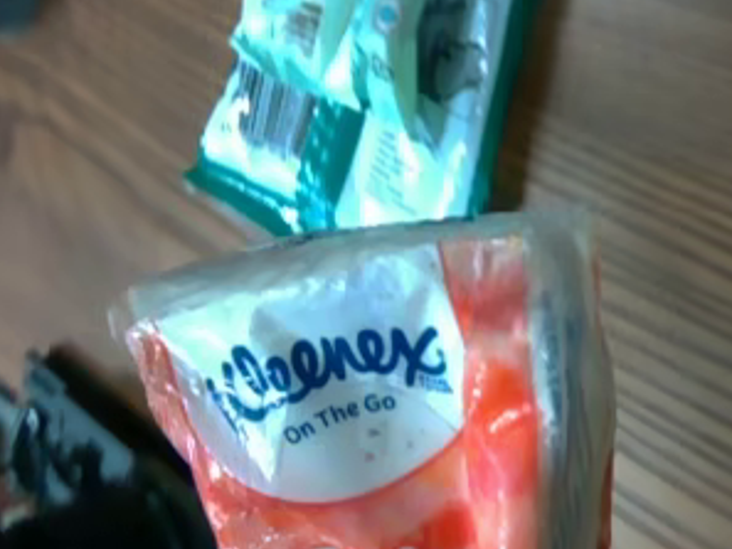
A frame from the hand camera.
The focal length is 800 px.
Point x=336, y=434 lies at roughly 4 in from the camera.
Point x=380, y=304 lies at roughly 3 in from the camera.
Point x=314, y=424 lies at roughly 4 in from the camera.
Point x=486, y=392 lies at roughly 3 in from the camera.
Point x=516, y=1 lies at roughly 10 in from the camera.
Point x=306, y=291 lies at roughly 4 in from the camera.
